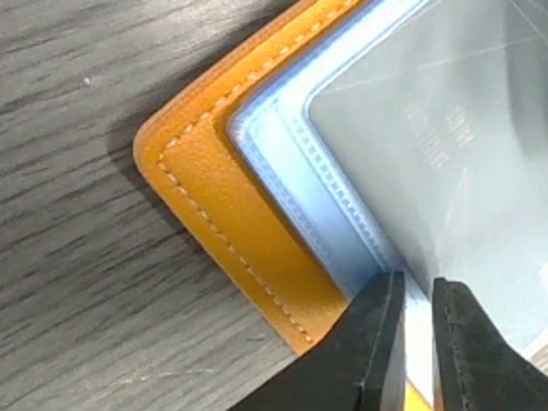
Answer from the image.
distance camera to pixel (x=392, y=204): 14.0 centimeters
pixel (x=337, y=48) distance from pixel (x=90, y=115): 3.6 centimeters
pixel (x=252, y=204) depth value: 13.1 centimeters
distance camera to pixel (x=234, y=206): 13.0 centimeters
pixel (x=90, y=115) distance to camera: 11.7 centimeters
